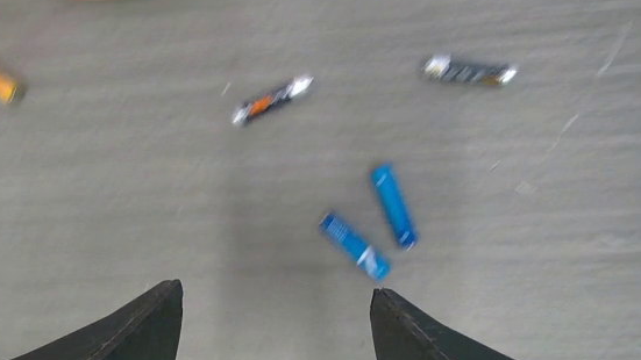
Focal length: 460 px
Project the fingertip-to-blue battery located at <334, 225> vector onto the approach axis: how long is it?
=> About 7.3 cm
sideways offset the blue battery located at <334, 225> vs gripper
=> 2.8 cm to the right
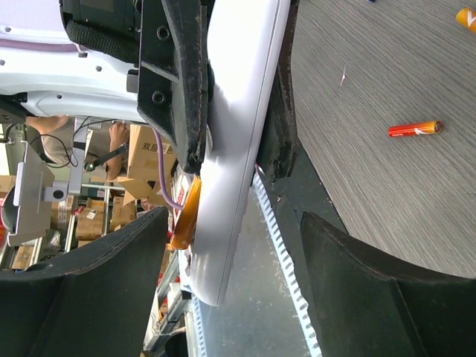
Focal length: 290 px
Project the fingertip-to-orange battery located at <427, 128> vector onto the approach axis: how long is it?
=> About 10.2 cm
sideways offset the orange battery located at <427, 128> vs gripper
=> 15.6 cm to the right
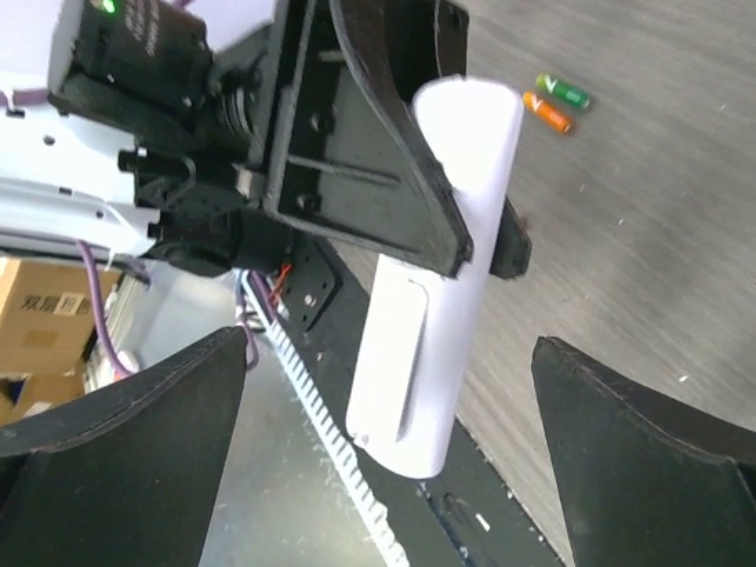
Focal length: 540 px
Project the fingertip-to-green battery located at <563, 90> vector onto the approach axis: how long is it?
=> About 22.9 cm
sideways offset the green battery located at <563, 90> vs gripper
=> 10.7 cm to the right
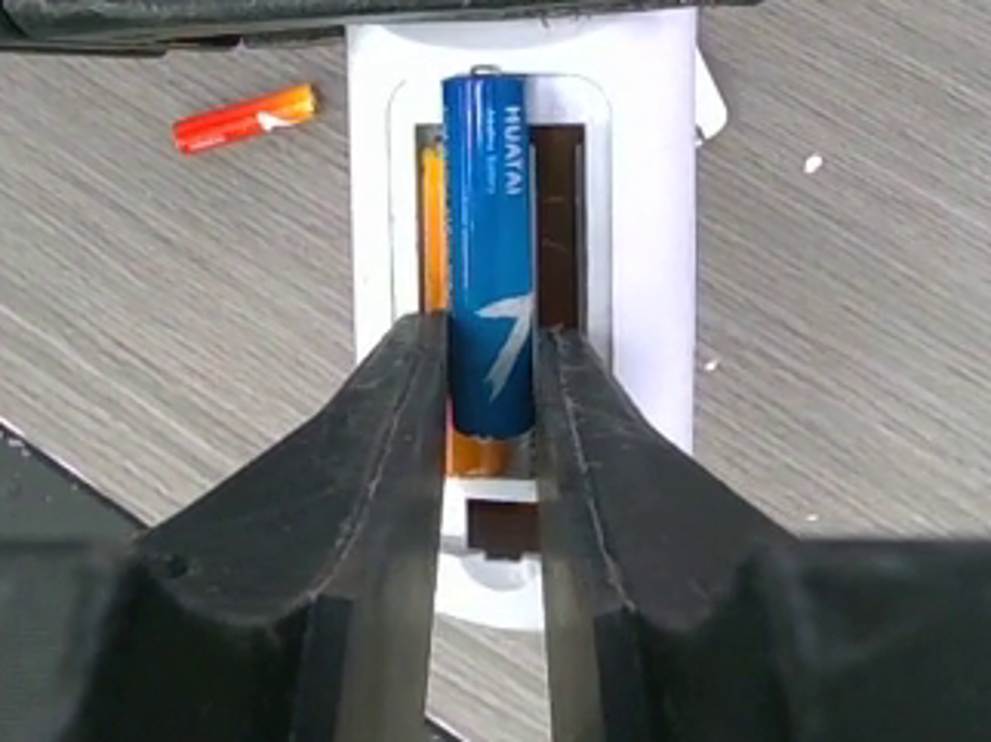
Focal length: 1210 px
Project the fingertip-to-orange battery located at <290, 109> vector onto the approach axis: how long is it?
=> About 15.8 cm
sideways offset the orange battery located at <290, 109> vs gripper
=> 6.0 cm to the left
